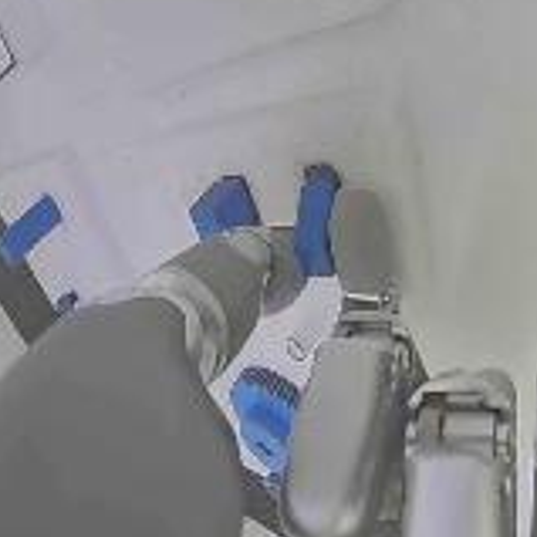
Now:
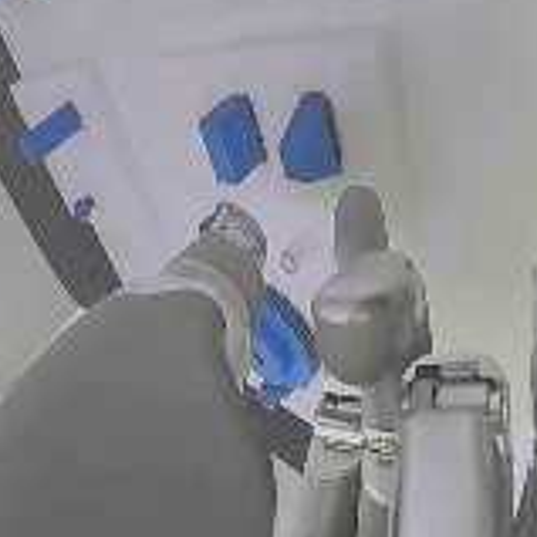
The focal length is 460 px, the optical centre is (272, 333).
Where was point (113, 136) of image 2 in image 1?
[96, 229]
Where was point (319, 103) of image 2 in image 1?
[324, 175]
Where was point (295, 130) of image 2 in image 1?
[298, 208]
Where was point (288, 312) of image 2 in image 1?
[294, 396]
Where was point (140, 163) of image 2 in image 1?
[125, 256]
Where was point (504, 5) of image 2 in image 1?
[533, 46]
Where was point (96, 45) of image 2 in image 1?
[71, 134]
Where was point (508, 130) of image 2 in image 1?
out of view
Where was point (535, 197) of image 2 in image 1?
out of view
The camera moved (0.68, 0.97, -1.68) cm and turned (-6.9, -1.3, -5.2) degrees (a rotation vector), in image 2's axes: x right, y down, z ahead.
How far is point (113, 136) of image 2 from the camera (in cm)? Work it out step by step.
Match in image 1: (96, 229)
Lens distortion: too large to triangulate
Estimated depth ~ 24.8 cm
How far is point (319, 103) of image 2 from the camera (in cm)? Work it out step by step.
Match in image 1: (324, 175)
Lens distortion: too large to triangulate
Estimated depth ~ 13.2 cm
